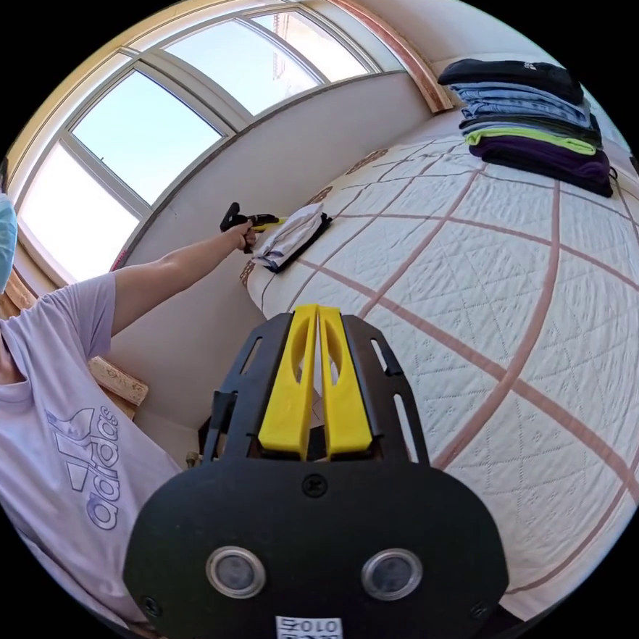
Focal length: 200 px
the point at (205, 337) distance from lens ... 102.5 centimeters
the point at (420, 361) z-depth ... 18.8 centimeters
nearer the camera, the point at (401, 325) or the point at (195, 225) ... the point at (401, 325)
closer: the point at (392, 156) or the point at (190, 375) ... the point at (392, 156)
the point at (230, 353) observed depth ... 113.0 centimeters
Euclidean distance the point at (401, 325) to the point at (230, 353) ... 111.8 centimeters
